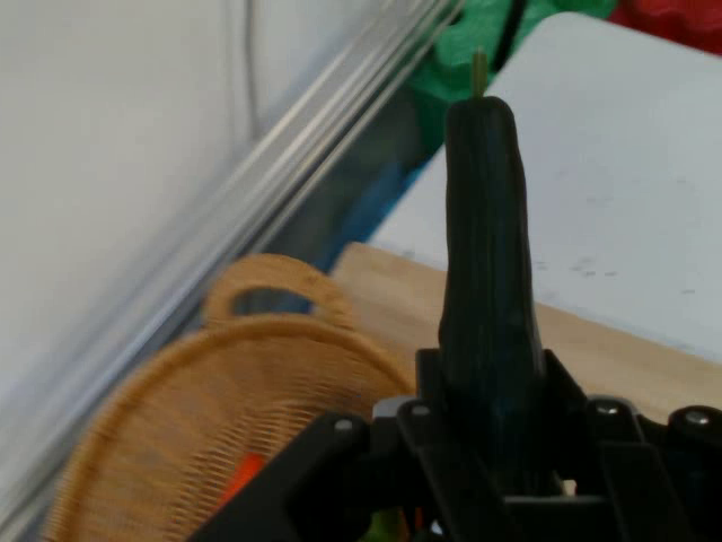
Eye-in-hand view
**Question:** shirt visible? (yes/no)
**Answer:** No.

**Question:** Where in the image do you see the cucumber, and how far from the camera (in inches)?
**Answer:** (487, 272), 6.3 inches

